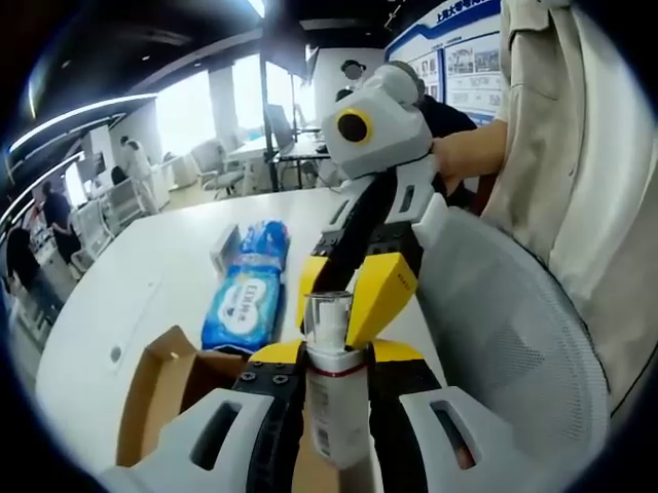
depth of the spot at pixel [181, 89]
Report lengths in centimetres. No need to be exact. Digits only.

299

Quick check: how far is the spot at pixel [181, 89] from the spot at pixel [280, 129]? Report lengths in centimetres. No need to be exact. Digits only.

488

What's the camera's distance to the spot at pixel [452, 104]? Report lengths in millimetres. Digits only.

1674

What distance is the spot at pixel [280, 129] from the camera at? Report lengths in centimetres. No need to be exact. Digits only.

90

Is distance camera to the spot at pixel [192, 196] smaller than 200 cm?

no

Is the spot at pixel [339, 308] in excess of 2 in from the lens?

yes

